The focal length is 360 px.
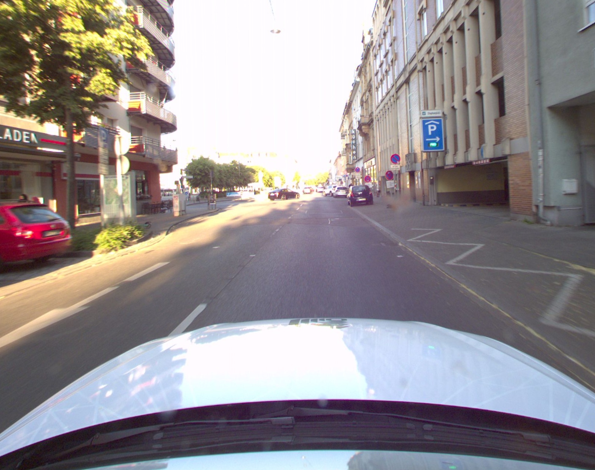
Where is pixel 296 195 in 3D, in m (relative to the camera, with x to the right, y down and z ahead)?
(-0.13, -5.00, 44.53)

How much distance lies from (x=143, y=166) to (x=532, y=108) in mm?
23951

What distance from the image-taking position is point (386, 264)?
7072 mm

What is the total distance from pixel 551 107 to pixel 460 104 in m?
6.37

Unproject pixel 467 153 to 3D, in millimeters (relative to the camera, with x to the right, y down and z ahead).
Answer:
(7305, -3461, 14615)

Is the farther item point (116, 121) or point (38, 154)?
point (116, 121)

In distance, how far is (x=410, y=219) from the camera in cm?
1457

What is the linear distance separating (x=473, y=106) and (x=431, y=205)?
755 centimetres

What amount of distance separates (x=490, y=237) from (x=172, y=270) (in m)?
7.48

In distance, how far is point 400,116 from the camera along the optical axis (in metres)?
25.8

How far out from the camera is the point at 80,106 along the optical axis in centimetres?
1212

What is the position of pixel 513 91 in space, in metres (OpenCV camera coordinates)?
(6.95, -4.55, 10.62)

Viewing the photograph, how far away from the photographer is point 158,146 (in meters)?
27.4

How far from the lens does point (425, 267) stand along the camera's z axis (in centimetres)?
683

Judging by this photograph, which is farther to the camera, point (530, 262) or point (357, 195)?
point (357, 195)

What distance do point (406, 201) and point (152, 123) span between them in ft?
64.5

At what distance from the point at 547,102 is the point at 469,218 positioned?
200 inches

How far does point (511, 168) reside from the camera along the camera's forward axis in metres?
11.3

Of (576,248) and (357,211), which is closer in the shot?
(576,248)

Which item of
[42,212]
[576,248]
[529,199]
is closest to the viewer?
[576,248]

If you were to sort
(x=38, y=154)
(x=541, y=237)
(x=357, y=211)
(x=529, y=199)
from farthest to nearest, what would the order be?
(x=357, y=211), (x=38, y=154), (x=529, y=199), (x=541, y=237)

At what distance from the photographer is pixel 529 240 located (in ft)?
26.4

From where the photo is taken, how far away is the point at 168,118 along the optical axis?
25973 mm
